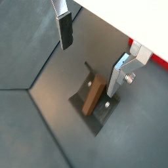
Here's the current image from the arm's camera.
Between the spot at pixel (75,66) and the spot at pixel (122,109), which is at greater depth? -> the spot at pixel (75,66)
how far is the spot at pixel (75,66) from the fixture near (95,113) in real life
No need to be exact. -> 6in
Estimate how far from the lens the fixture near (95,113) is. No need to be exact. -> 13in
